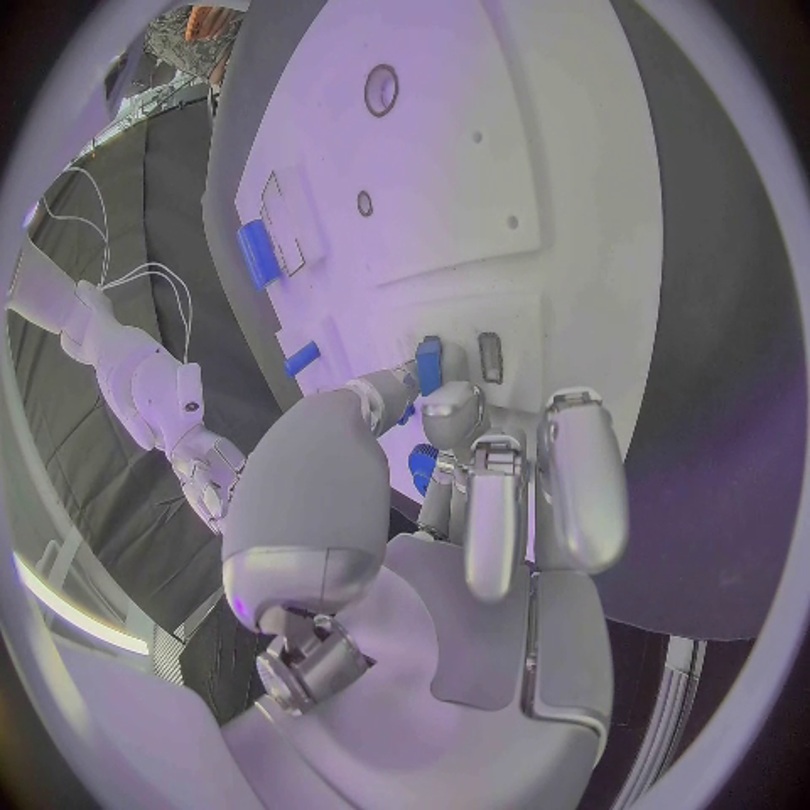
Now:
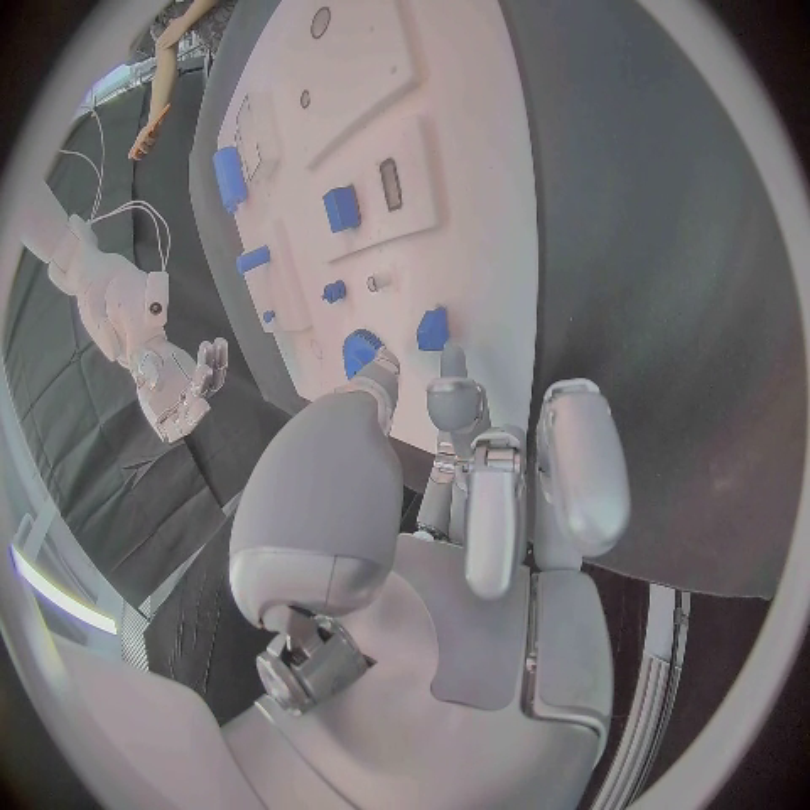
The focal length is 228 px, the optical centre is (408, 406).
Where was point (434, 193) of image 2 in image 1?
[544, 380]
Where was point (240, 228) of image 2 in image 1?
[275, 305]
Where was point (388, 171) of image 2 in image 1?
[494, 342]
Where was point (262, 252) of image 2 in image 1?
[310, 349]
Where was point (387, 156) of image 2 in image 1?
[493, 324]
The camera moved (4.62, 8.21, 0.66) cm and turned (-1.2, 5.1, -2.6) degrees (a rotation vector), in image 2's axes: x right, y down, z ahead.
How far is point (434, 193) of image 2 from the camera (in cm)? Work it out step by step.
Same point in image 1: (544, 380)
Lens distortion: too large to triangulate
Depth by eye: about 10.3 cm
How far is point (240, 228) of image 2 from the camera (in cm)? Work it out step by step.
Same point in image 1: (275, 305)
Lens distortion: too large to triangulate
Depth by eye: about 25.8 cm
